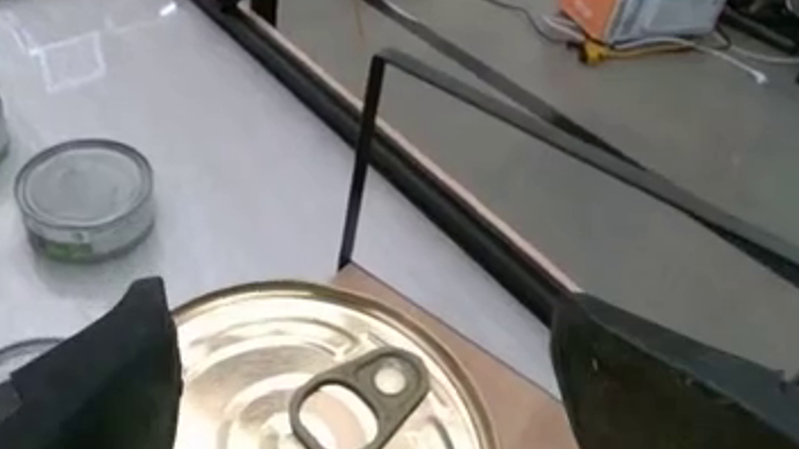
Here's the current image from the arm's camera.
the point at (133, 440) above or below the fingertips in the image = below
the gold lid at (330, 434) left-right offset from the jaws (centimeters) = left by 0.5
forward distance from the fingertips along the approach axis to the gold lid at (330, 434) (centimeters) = 2.7
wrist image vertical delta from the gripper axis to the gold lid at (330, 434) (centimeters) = down by 4.3
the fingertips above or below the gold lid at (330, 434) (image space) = above
